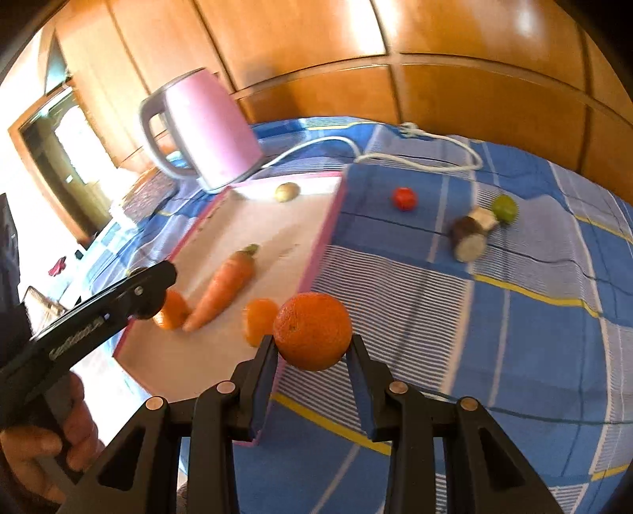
For the dimpled orange at (312,331), is its width over 50 mm? Reply YES or NO.
Answer: NO
Seen from the camera, which is farther off, the dimpled orange at (312,331) or the pink-rimmed tray at (316,253)?
Answer: The pink-rimmed tray
